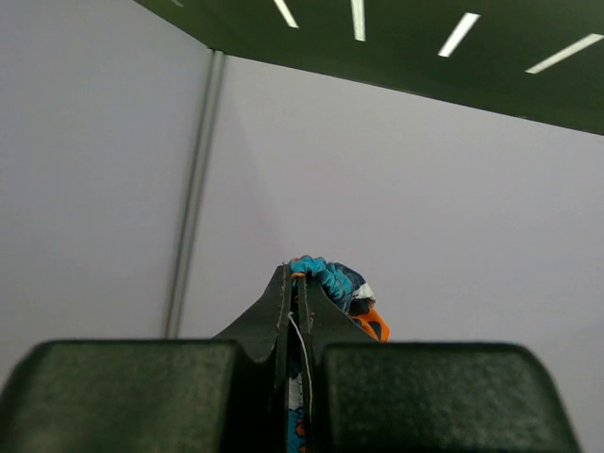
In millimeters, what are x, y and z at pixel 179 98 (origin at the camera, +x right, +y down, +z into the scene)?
(-233, -247, 688)

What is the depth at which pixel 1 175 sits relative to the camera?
413 mm

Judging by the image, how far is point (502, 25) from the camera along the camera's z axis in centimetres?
167.1

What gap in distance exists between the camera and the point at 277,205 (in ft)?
2.467

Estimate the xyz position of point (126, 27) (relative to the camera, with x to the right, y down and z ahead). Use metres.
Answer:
(-0.259, -0.296, 0.533)

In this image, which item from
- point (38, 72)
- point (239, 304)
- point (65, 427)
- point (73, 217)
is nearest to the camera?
point (65, 427)

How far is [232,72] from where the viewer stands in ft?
2.449

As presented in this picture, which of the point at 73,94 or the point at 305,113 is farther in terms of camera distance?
the point at 305,113

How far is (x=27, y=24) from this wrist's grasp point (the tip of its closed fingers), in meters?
0.467

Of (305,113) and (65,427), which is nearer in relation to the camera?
(65,427)

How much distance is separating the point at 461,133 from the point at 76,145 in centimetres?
62.8

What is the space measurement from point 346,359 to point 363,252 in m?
0.702

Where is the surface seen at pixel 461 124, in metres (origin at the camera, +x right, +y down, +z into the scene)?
(0.288, -0.194, 0.670)

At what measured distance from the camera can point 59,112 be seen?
463 millimetres

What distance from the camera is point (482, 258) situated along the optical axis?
2.245 feet

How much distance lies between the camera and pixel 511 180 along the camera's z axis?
26.08 inches

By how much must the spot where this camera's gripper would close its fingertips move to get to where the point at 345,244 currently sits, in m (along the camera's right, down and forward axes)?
(0.086, 0.010, 0.583)

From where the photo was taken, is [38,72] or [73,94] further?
[73,94]

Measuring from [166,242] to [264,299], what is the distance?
691 mm

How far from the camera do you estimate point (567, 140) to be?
637 mm

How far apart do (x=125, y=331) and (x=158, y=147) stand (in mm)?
342

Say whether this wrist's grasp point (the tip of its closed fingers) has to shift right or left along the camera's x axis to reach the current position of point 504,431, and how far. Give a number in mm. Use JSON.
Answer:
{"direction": "right", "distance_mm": 19}

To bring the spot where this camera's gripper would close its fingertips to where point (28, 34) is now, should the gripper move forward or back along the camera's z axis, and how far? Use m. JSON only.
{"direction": "forward", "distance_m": 0.257}

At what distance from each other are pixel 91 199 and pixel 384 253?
0.513m

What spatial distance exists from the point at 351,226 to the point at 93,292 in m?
0.463

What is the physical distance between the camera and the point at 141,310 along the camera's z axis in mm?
705

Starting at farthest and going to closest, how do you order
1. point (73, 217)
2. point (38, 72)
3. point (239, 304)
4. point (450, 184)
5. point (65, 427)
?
point (239, 304) > point (450, 184) > point (73, 217) > point (38, 72) > point (65, 427)
